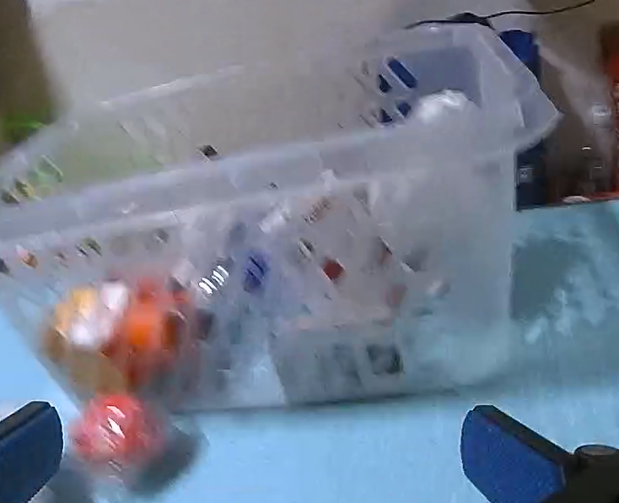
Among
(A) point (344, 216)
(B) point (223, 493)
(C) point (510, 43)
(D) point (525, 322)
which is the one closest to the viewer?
(A) point (344, 216)

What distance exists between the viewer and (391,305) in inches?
9.56

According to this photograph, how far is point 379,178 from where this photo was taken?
19.7 cm

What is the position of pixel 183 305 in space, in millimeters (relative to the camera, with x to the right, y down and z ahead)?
(-51, 22, 251)

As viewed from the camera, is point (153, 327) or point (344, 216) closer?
point (344, 216)

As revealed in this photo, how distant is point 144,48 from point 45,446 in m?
1.063

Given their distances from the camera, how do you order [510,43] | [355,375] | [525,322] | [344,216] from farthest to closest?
[510,43]
[525,322]
[355,375]
[344,216]

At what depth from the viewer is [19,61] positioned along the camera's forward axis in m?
1.136

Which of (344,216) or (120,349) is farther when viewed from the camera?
(120,349)

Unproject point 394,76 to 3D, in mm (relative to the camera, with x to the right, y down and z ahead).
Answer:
(49, -100, 350)

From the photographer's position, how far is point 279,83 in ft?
1.194

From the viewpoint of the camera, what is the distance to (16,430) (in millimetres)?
102

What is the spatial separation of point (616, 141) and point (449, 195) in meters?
0.811

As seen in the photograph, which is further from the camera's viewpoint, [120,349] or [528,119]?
[120,349]

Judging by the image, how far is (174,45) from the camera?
1046mm

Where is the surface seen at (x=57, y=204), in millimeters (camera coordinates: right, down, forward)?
(-93, -18, 219)

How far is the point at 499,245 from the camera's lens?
0.232 meters

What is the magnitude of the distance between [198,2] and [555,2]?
580 millimetres

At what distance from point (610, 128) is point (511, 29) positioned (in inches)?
8.66

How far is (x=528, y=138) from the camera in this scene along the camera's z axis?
19.3cm

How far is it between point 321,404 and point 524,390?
0.090 metres

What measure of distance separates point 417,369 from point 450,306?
0.035 m

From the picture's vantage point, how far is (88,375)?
0.286 metres
